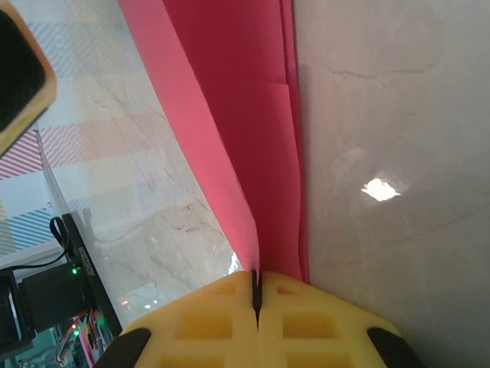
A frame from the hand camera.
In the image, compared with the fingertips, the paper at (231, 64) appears higher.
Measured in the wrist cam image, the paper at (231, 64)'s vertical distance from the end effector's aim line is 2 inches up.
